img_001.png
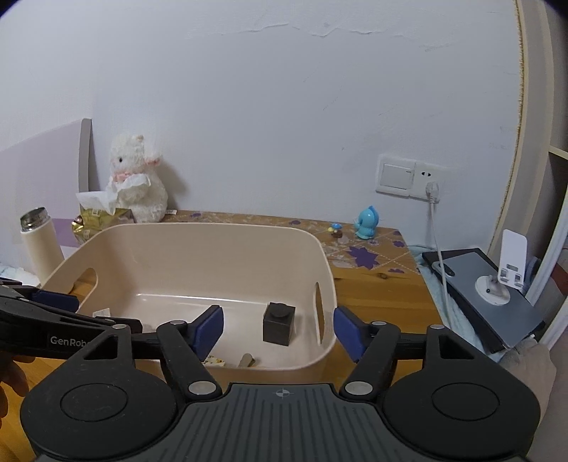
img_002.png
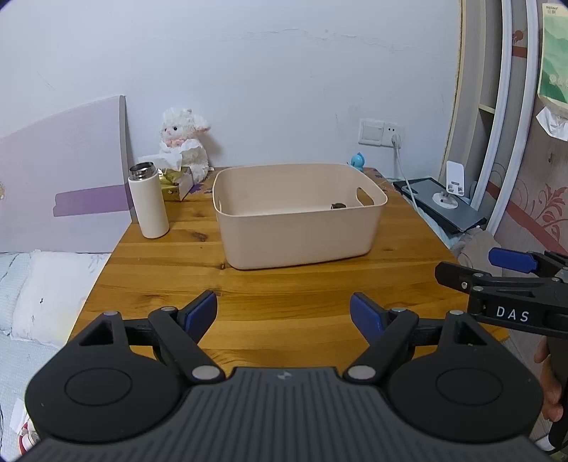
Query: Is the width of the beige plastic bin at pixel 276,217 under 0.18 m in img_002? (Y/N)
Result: N.
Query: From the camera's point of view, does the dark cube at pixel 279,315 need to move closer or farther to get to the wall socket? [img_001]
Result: Farther.
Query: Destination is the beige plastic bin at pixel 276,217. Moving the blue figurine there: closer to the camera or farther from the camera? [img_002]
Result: Closer.
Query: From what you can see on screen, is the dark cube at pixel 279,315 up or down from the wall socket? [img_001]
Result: Down.
